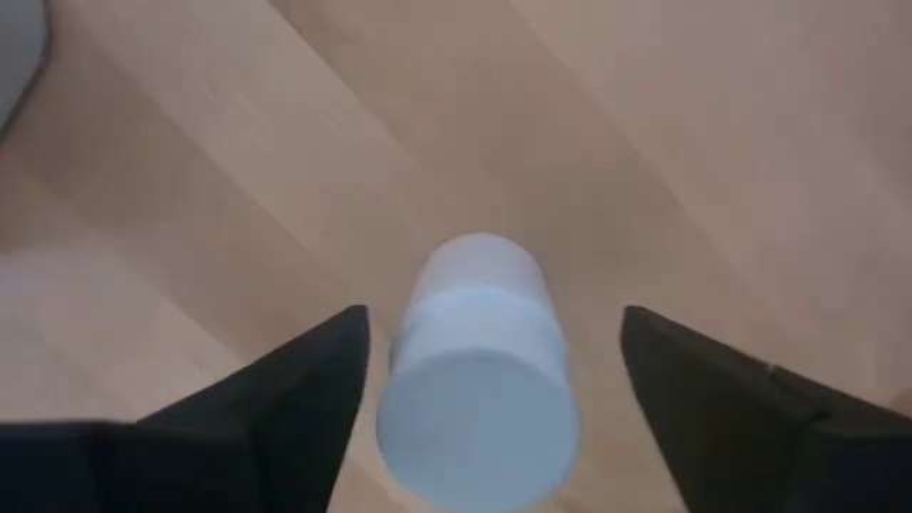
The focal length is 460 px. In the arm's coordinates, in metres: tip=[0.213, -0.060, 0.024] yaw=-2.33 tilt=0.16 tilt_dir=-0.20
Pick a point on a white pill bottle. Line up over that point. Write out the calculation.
White pill bottle: pixel (478, 374)
Going straight down, the gripper lands at: (500, 334)
Offset right in the image ≈ -0.003 m
Offset up in the image ≈ 0.005 m (measured in the arm's xy plane; from this camera angle, the point appears below the landing spot)
Image right, in the arm's axes = (cos(yaw), sin(yaw)) = (cos(-2.33), sin(-2.33)) = (-0.688, -0.725)
Image up, in the arm's axes = (-sin(yaw), cos(yaw)) = (0.725, -0.688)
Move = offset right * image right + offset up * image up = -0.003 * (-0.688, -0.725) + 0.005 * (0.725, -0.688) = (0.006, -0.001) m
Target = tip + move = (0.213, -0.060) + (0.006, -0.001) = (0.219, -0.061) m
Length of the move = sqrt(0.006^2 + (-0.001)^2) = 0.006 m
Lined up already (within 0.02 m)? 0.006 < 0.02, so yes
